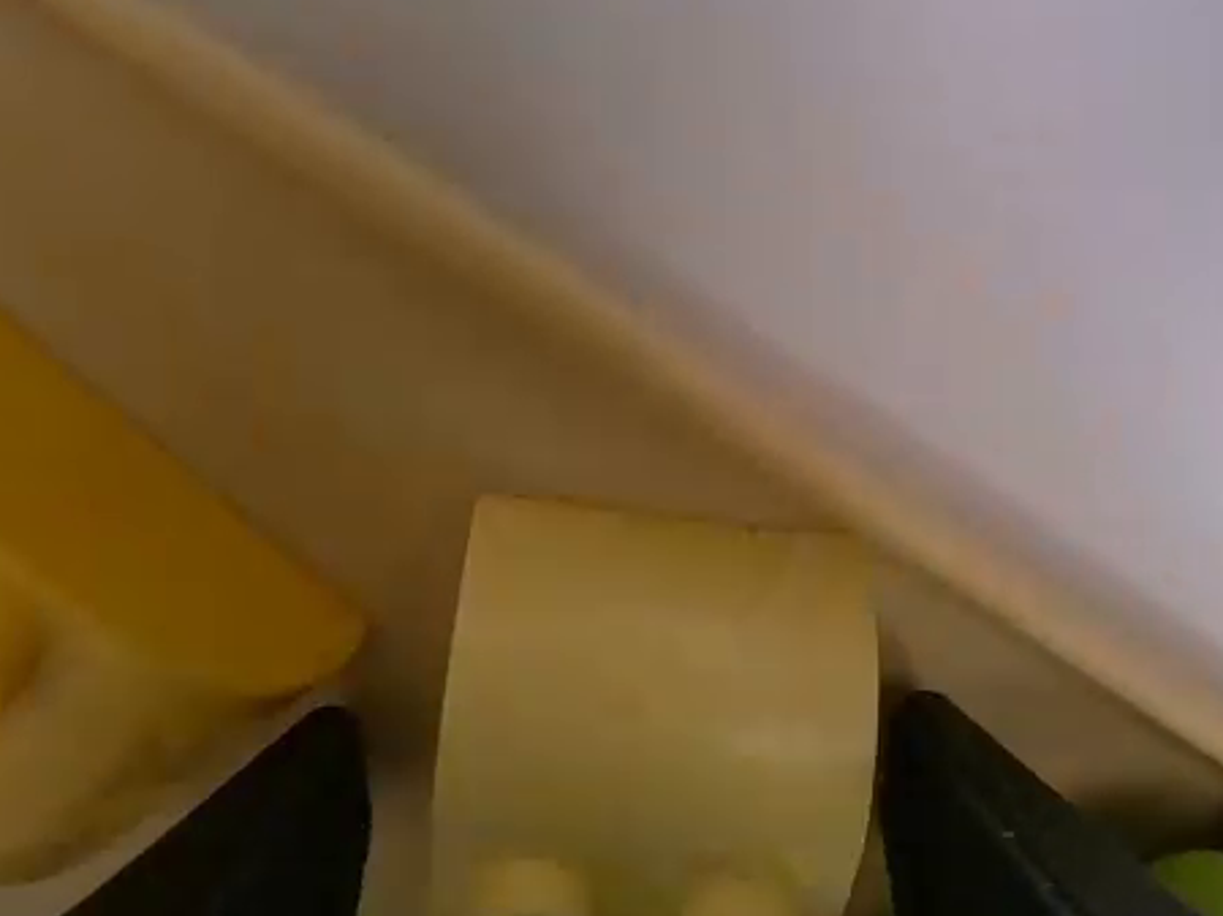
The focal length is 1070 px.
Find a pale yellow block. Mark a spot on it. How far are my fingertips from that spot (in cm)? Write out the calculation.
Where the fingertips would meet: pixel (629, 759), depth ≈ 9.5 cm
Pale yellow block: pixel (659, 675), depth ≈ 7.4 cm
Forward = object depth - fingertip depth = 7.4 - 9.5 = -2.1 cm
Right of the fingertips ≈ 0.2 cm
Down from the fingertips ≈ -1.4 cm
Distance = sqrt(forward^2 + right^2 + down^2) = sqrt((-2.1)^2 + 0.2^2 + (-1.4)^2) = 2.5 cm
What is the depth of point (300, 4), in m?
0.07
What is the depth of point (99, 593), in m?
0.07
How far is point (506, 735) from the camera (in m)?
0.07
